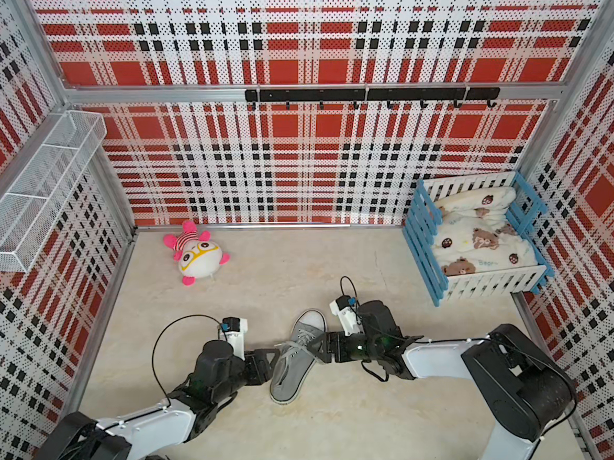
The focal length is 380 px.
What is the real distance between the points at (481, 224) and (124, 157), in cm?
104.2
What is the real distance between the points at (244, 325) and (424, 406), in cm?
45.5
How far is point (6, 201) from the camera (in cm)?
70.0
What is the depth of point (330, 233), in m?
1.261
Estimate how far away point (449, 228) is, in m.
1.070
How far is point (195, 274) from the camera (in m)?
1.072
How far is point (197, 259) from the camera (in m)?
1.061
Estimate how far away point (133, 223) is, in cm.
126.5
